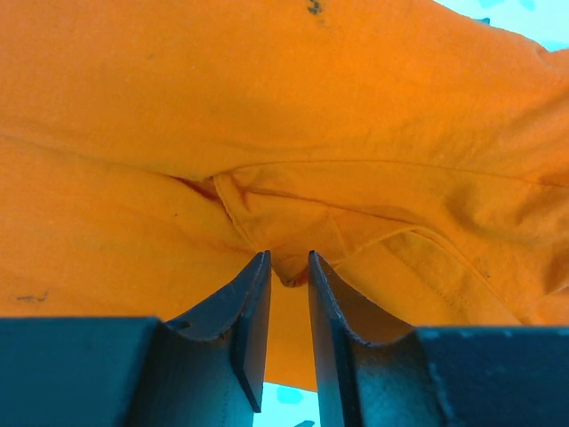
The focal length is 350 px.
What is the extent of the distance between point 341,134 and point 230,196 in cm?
5.9

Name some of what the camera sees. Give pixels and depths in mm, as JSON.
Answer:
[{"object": "orange shirt", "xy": [268, 107], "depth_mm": 159}]

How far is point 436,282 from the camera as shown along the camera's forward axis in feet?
0.607

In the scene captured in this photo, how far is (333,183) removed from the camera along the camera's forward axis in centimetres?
16.7

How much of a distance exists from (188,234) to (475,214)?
14.2 centimetres

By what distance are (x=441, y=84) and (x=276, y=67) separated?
7.5 cm

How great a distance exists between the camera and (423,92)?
159mm

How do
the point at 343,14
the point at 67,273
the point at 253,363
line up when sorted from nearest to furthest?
the point at 253,363, the point at 343,14, the point at 67,273

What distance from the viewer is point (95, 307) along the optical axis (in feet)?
0.609

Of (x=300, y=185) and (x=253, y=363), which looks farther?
(x=300, y=185)

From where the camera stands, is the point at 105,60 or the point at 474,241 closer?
the point at 105,60

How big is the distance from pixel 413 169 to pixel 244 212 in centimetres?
8.2

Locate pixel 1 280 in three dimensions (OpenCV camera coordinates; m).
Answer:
(-0.150, 0.032, 0.178)

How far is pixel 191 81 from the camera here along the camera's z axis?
0.155m

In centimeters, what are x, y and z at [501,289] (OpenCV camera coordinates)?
(11.2, 3.8, 18.5)

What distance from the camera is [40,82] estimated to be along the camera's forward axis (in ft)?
0.504

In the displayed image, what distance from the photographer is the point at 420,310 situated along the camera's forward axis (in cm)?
18.9

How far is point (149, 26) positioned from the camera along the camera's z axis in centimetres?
14.8
